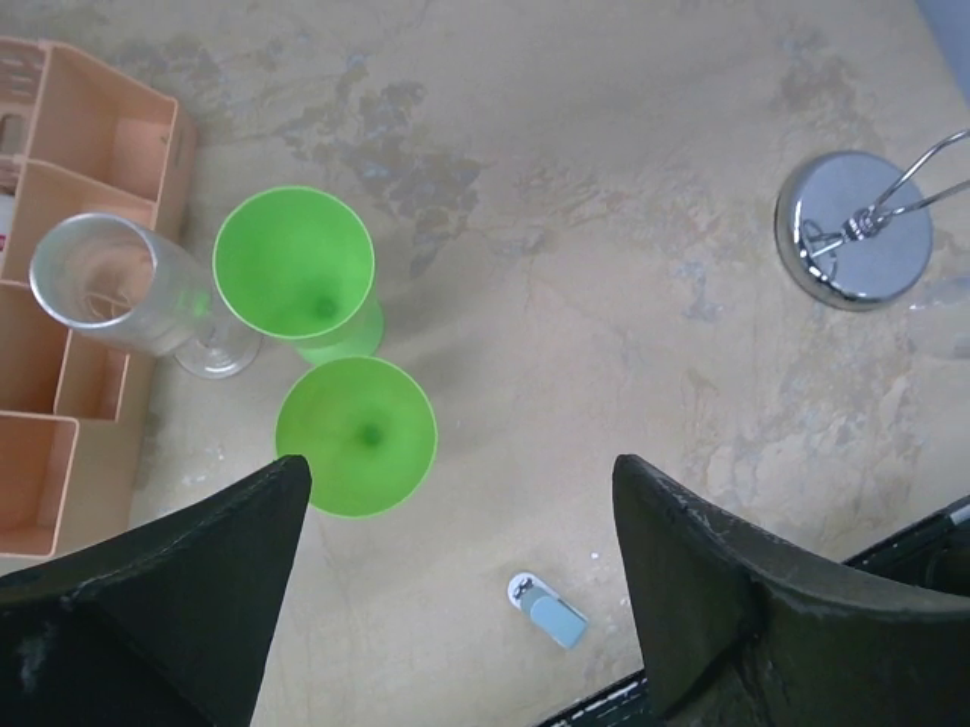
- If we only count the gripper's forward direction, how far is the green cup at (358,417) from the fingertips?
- 15.5 centimetres
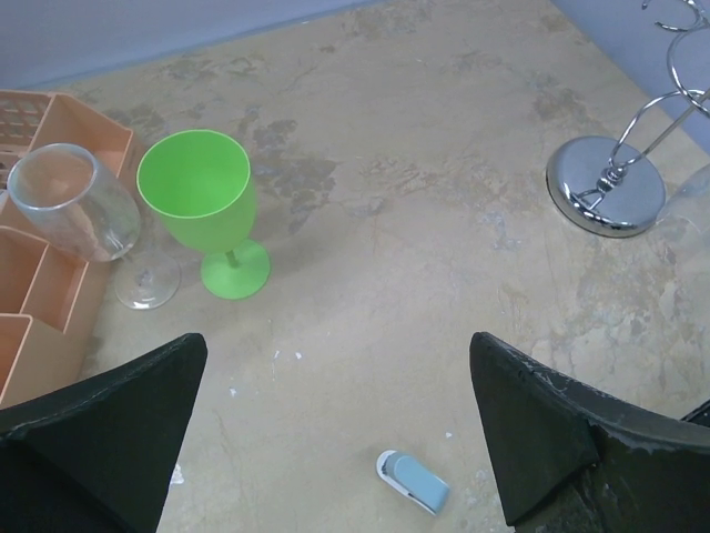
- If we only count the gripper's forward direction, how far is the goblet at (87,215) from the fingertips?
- 15.3 centimetres
